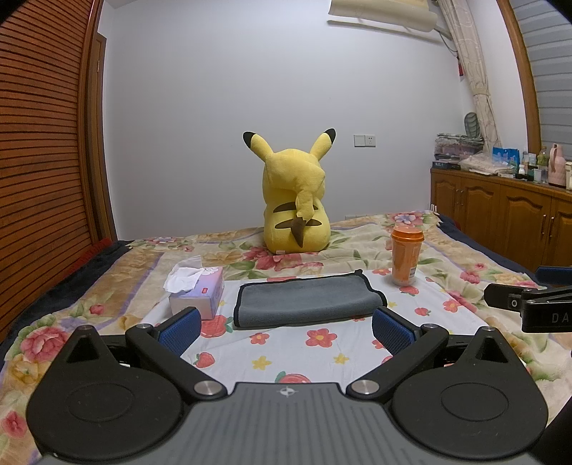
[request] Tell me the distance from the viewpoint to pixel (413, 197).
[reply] 195.1cm
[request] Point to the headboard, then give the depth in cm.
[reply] Not found
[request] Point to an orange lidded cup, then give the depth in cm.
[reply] (405, 256), 57.3cm
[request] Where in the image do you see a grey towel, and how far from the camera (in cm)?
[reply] (307, 300), 54.1cm
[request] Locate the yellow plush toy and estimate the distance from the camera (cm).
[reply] (294, 211), 86.3cm
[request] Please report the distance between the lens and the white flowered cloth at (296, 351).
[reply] 41.1cm
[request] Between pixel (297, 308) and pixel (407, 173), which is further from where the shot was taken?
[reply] Pixel (407, 173)
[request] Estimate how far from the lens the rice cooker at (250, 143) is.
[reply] Rice cooker not visible
